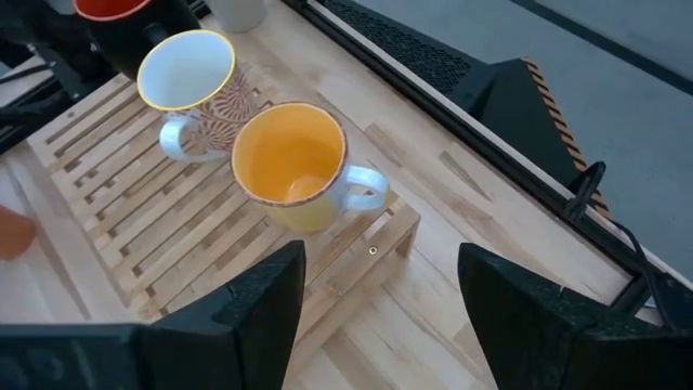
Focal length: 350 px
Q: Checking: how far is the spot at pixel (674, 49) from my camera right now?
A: Close to 64.3 in.
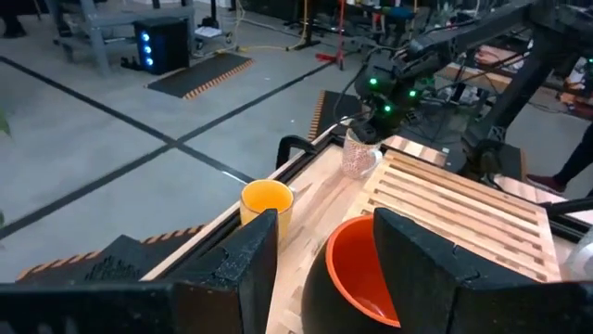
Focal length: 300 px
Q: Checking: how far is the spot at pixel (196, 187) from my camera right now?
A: Close to 76.2 in.
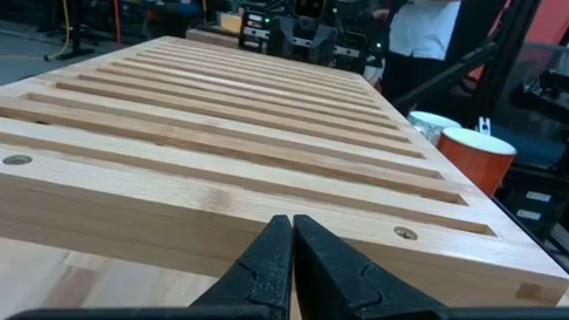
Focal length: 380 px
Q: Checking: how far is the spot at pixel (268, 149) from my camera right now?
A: Close to 7.8 in.
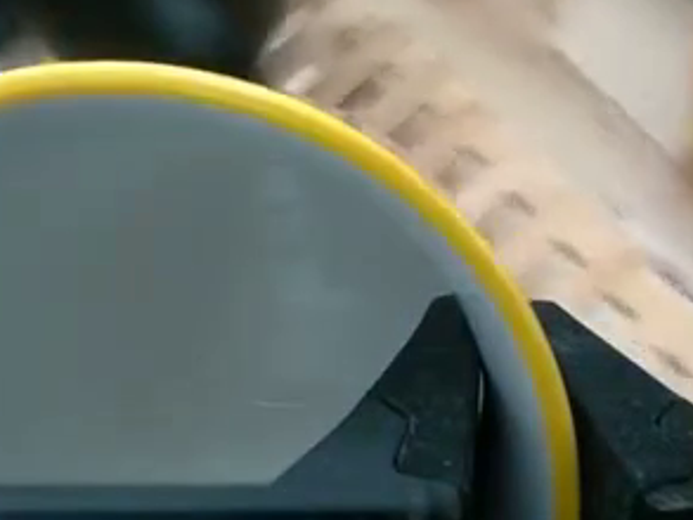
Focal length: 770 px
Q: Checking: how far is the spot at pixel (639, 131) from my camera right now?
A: Close to 17.6 in.
